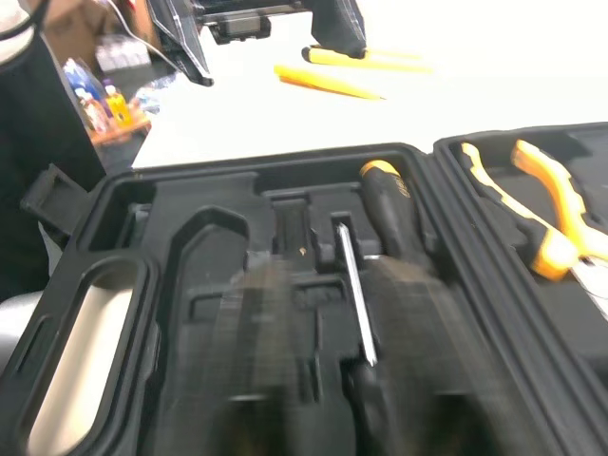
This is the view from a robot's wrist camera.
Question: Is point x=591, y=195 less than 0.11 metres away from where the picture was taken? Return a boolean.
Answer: false

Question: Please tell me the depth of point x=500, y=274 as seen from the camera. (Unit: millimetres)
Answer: 156 millimetres

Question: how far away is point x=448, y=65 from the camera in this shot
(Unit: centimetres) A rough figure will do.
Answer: 37 centimetres

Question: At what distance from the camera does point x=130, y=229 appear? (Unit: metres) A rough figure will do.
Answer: 0.21 metres

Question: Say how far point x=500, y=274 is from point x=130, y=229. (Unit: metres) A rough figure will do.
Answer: 0.19 metres

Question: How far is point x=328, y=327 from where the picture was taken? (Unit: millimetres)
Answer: 150 millimetres

